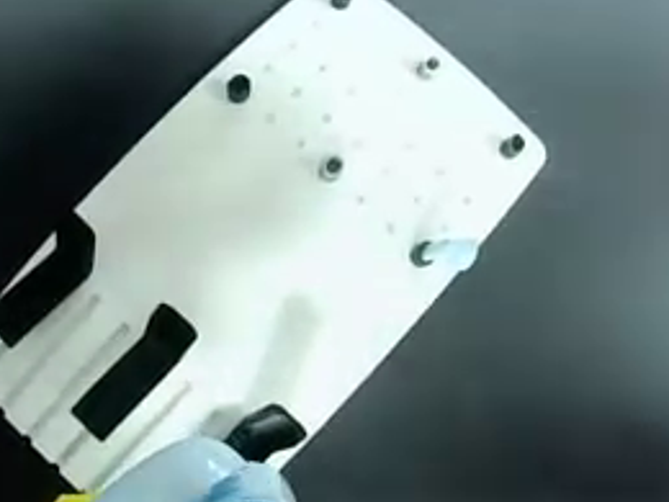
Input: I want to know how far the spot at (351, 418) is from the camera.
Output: 255mm
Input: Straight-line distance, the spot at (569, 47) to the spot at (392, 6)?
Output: 119mm
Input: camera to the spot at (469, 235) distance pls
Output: 273mm
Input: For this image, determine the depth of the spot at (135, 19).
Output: 269mm
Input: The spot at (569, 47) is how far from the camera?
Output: 309mm
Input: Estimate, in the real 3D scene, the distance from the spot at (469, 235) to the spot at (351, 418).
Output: 109mm
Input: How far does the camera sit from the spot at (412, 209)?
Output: 270mm
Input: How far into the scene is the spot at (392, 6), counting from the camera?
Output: 286mm
